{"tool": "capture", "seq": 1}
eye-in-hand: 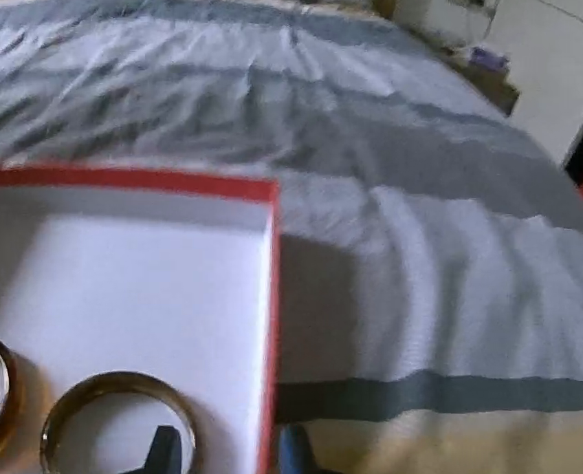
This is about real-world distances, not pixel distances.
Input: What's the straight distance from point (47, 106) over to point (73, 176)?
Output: approx 20.0 cm
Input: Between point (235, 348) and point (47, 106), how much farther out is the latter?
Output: About 16.7 cm.
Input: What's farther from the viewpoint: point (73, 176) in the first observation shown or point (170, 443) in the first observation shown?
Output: Farther: point (73, 176) in the first observation shown
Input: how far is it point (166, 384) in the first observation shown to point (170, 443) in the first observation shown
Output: Around 8.9 cm.
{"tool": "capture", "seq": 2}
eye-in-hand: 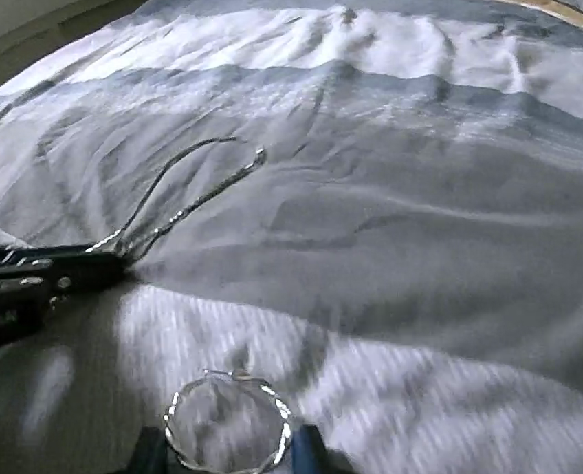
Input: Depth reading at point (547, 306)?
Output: 13.9 cm from the camera.
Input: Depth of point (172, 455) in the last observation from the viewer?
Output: Approximately 11.0 cm.
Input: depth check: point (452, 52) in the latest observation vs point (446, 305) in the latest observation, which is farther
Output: It would be point (452, 52) in the latest observation.
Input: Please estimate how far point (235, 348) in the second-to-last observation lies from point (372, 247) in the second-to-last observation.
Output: It's about 12.4 cm.
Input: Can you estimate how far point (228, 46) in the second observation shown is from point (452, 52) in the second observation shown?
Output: About 24.9 cm.
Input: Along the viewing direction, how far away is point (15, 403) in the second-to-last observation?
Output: I'd estimate 15.3 cm.
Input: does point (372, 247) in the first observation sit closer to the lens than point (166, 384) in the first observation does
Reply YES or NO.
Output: NO.
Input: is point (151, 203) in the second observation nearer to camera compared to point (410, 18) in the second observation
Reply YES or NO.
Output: YES.
